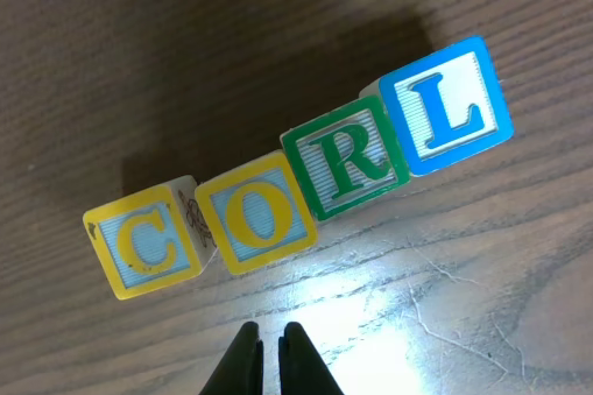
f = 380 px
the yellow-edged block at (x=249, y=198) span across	1 in
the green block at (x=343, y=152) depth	4 in
